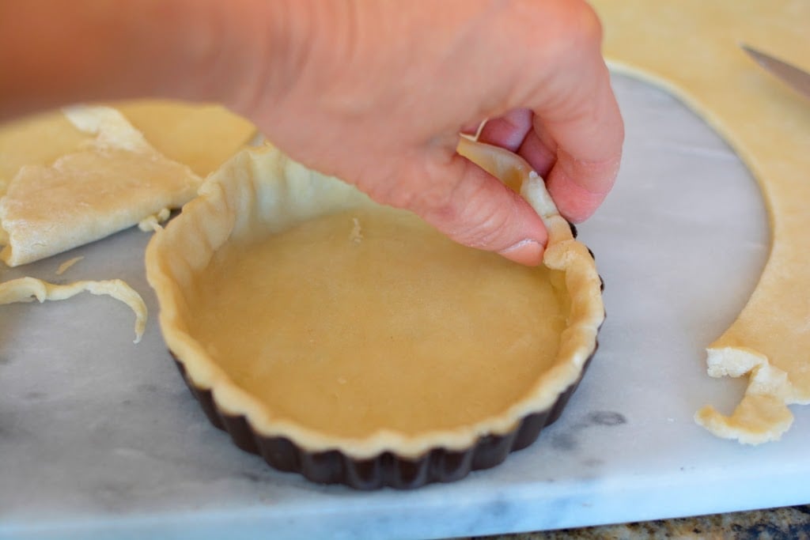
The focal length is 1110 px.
[INFO] width of the tart pan at pixel (x=360, y=457): 117 mm
